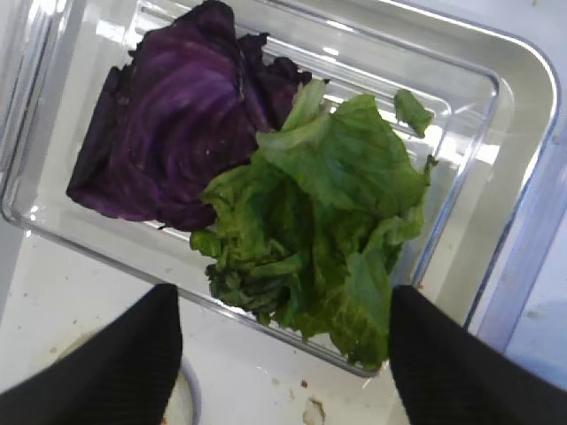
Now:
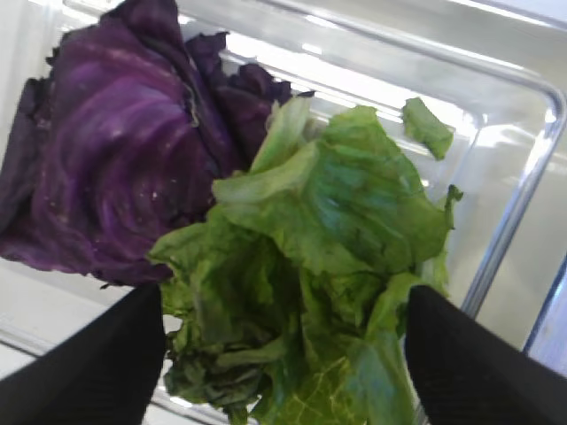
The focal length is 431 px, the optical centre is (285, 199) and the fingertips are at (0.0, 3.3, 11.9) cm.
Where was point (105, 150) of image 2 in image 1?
[175, 115]
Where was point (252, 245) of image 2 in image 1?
[280, 186]
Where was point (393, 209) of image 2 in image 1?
[385, 173]
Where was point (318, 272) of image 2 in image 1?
[327, 204]
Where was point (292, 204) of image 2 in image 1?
[311, 154]
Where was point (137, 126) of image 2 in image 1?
[199, 98]
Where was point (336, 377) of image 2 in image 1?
[337, 302]
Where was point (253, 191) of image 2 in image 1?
[283, 142]
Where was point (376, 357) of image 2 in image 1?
[367, 273]
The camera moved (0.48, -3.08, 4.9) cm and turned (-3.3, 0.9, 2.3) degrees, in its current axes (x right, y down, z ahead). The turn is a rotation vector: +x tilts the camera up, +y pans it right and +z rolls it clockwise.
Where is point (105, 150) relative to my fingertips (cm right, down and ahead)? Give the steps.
In image 1: (175, 115)
Lens distortion: small
With the camera's turn undone = (175, 115) rotated by (3.3, -0.9, -2.3) degrees = (162, 93)
Shift in x = 162 - 105 = 57 px
Pixels from centre = 162 - 285 = -123 px
Depth = (focal length * move right - pixels from centre * move ahead) / shift = (431 * 0.48 - (-123) * 4.9) / 57 = (206.88 - (-602.7)) / 57 = 809.58 / 57 = 14.2 cm
Right of the camera = (x - centre x) * depth / focal length = (105 - 285) * 14.2 / 431 = -5.9 cm
Down from the camera = (y - centre y) * depth / focal length = (150 - 199) * 14.2 / 431 = -1.6 cm
From the fingertips = (right, down, depth) - fingertips = (-5.9, -1.6, 14.2) - (0.0, 3.3, 11.9) = (-5.9, -4.9, 2.3) cm
Would the fingertips close on that exact spot? no
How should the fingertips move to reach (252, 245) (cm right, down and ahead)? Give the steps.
In image 1: (280, 186)
Lens distortion: small
With the camera's turn undone = (280, 186) rotated by (3.3, -0.9, -2.3) degrees = (272, 161)
Shift in y = 161 - 245 = -84 px
Pixels from centre = 161 - 199 = -38 px
Depth = (focal length * move down - pixels from centre * move ahead) / shift = (431 * (-3.08) - (-38) * 4.9) / (-84) = (-1327.48 - (-186.2)) / (-84) = -1141.28 / (-84) = 13.6 cm
Right of the camera = (x - centre x) * depth / focal length = (252 - 285) * 13.6 / 431 = -1.0 cm
Down from the camera = (y - centre y) * depth / focal length = (245 - 199) * 13.6 / 431 = 1.5 cm
From the fingertips = (right, down, depth) - fingertips = (-1.0, 1.5, 13.6) - (0.0, 3.3, 11.9) = (-1.0, -1.8, 1.7) cm
Would the fingertips close on that exact spot? no
